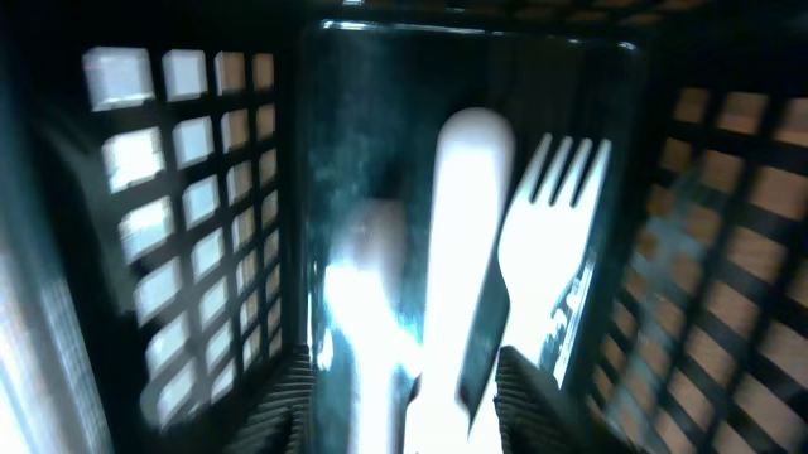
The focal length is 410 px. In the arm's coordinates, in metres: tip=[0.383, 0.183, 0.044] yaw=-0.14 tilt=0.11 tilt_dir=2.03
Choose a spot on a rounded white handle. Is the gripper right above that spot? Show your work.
Rounded white handle: at (469, 252)
Spot straight below the gripper: (409, 275)
Gap right in the picture ≈ 0.020 m
Gap up in the picture ≈ 0.011 m
Picture right, in the arm's axes = (cos(yaw), sin(yaw)) = (cos(-0.14), sin(-0.14)) = (0.990, -0.140)
Picture up, in the arm's axes = (-sin(yaw), cos(yaw)) = (0.140, 0.990)
Move = gap right * picture right + gap up * picture up = 0.020 * (0.990, -0.140) + 0.011 * (0.140, 0.990) = (0.021, 0.008) m
Goal = tip + move = (0.383, 0.183) + (0.021, 0.008) = (0.404, 0.191) m
Distance to move = sqrt(0.021^2 + 0.008^2) = 0.022 m
Lined up (within 0.02 m)? 0.022 >= 0.02, so no
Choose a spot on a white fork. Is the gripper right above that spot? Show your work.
White fork: at (547, 237)
Spot straight below the gripper: (409, 275)
Gap right in the picture ≈ 0.045 m
Gap up in the picture ≈ 0.016 m
Picture right, in the arm's axes = (cos(yaw), sin(yaw)) = (cos(-0.14), sin(-0.14)) = (0.990, -0.140)
Picture up, in the arm's axes = (-sin(yaw), cos(yaw)) = (0.140, 0.990)
Move = gap right * picture right + gap up * picture up = 0.045 * (0.990, -0.140) + 0.016 * (0.140, 0.990) = (0.047, 0.010) m
Goal = tip + move = (0.383, 0.183) + (0.047, 0.010) = (0.430, 0.193) m
Distance to move = sqrt(0.047^2 + 0.010^2) = 0.048 m
Lined up (within 0.02 m)? 0.048 >= 0.02, so no
